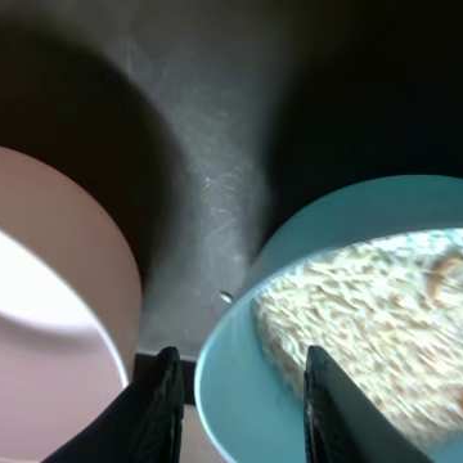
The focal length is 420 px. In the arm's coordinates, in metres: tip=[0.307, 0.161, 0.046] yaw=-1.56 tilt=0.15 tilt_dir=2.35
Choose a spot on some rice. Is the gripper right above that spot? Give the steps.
Rice: at (423, 304)
Spot straight below the gripper: (255, 249)
Offset right in the picture ≈ 0.058 m
Offset up in the picture ≈ -0.016 m
Picture right, in the arm's axes = (cos(yaw), sin(yaw)) = (cos(-1.56), sin(-1.56)) = (0.011, -1.000)
Picture up, in the arm's axes = (-sin(yaw), cos(yaw)) = (1.000, 0.011)
Move = offset right × picture right + offset up × picture up = 0.058 × (0.011, -1.000) + (-0.016) × (1.000, 0.011) = (-0.015, -0.058) m
Target = tip + move = (0.307, 0.161) + (-0.015, -0.058) = (0.292, 0.103) m
Distance to move = √((-0.015)² + (-0.058)²) = 0.060 m
Lined up (within 0.02 m)? 0.060 ≥ 0.02, so no
